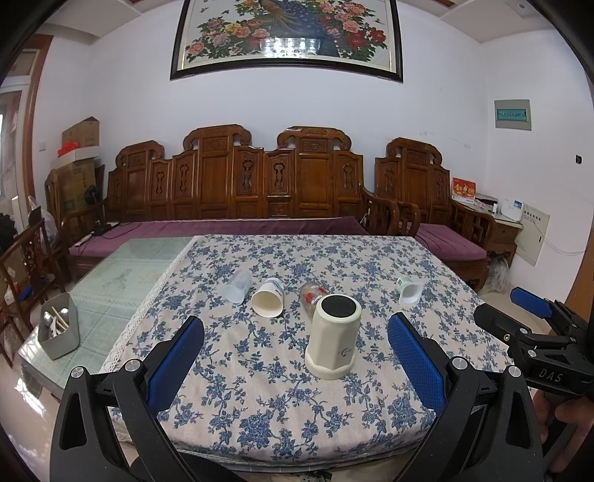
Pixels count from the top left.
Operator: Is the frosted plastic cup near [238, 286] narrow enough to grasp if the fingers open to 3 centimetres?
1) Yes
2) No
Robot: 2
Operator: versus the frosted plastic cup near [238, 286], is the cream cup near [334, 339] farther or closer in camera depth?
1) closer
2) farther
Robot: 1
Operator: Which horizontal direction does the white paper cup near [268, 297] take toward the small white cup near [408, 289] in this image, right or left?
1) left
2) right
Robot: 2
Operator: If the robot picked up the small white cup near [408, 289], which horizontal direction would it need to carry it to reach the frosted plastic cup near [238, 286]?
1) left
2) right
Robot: 1
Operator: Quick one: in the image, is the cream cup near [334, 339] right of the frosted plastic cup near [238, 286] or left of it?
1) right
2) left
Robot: 1
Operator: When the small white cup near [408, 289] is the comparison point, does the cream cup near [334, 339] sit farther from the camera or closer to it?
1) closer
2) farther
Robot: 1
